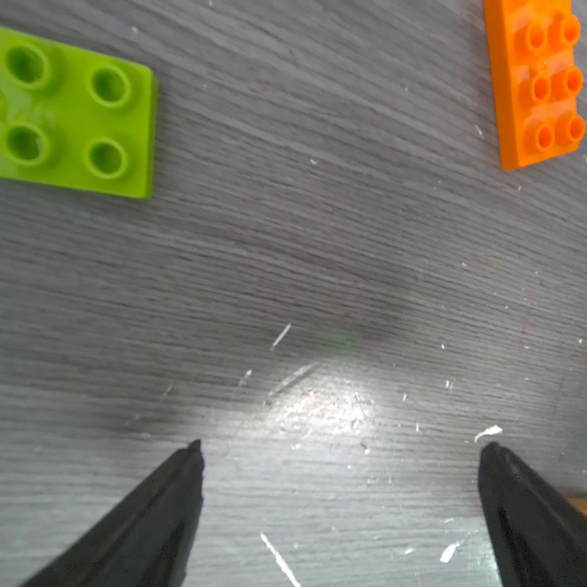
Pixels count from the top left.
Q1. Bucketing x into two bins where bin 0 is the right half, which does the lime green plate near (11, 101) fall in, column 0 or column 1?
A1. column 1

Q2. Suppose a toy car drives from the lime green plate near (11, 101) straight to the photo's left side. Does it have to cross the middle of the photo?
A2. no

